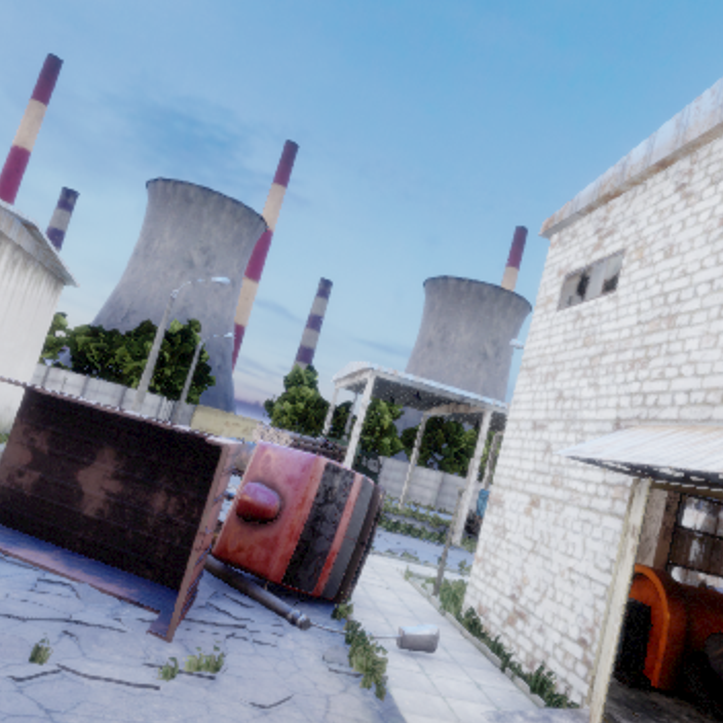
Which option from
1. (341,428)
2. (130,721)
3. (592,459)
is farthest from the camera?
(341,428)

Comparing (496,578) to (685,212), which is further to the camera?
(496,578)

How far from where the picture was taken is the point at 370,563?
22.5 m

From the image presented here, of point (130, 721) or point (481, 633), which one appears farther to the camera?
point (481, 633)

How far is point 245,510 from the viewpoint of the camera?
14.4 metres

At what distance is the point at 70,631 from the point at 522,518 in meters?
9.89

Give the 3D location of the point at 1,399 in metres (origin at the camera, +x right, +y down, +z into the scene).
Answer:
(-16.07, 1.77, 30.60)

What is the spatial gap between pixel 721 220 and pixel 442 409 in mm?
34449

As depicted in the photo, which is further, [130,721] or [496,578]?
[496,578]

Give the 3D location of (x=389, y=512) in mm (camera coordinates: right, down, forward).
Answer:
(2110, 10765, 46341)

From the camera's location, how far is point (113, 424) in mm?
14112

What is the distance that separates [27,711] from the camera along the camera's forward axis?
7.24 m

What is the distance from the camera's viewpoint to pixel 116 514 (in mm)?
13614

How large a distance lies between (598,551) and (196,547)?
7.23 metres

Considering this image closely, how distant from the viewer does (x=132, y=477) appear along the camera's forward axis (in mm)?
13679

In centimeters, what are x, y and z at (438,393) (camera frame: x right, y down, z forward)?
(436, 183, 3606)

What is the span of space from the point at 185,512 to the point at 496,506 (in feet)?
26.7

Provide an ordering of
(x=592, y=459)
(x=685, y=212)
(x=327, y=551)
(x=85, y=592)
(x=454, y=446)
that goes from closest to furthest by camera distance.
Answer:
(x=592, y=459) → (x=85, y=592) → (x=685, y=212) → (x=327, y=551) → (x=454, y=446)

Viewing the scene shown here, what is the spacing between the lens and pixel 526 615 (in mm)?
13952

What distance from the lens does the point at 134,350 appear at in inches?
2195

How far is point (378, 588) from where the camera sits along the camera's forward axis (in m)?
18.6

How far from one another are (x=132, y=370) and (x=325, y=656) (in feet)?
150

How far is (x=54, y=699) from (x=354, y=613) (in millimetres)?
8382
